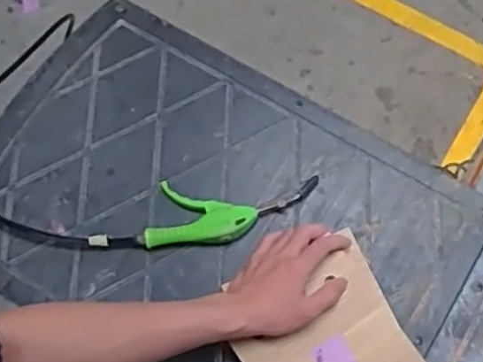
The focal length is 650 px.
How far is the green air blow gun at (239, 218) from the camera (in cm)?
76.9
